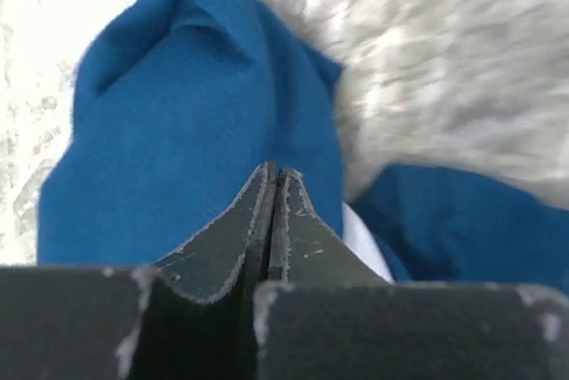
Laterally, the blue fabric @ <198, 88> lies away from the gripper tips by 4 centimeters left.
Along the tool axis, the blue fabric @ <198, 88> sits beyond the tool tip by 6 centimeters.
